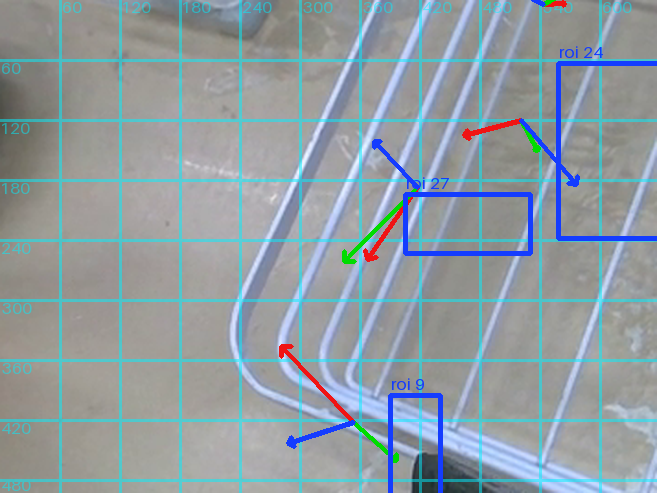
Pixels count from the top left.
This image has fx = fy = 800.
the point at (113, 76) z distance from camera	403 mm
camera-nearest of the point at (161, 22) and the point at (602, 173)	the point at (602, 173)
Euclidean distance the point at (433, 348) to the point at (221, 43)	183 mm
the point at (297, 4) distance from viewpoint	394 mm
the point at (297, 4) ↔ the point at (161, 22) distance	72 mm
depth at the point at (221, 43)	396 mm
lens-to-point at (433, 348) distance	326 mm
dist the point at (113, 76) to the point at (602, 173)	234 mm
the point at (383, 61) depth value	375 mm
